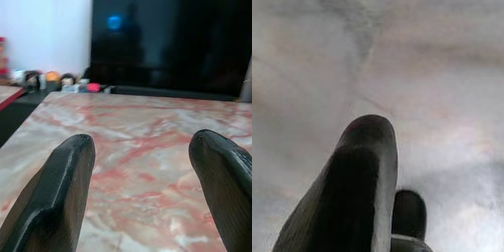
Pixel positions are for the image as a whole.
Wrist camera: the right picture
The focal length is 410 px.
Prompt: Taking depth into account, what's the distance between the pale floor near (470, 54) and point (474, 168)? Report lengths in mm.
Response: 188

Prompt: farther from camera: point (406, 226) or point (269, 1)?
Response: point (269, 1)

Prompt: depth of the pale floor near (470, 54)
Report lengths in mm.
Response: 666

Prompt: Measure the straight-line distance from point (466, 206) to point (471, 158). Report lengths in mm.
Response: 77

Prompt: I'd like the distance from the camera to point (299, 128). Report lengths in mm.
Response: 689

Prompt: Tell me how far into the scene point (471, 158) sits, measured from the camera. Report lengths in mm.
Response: 653

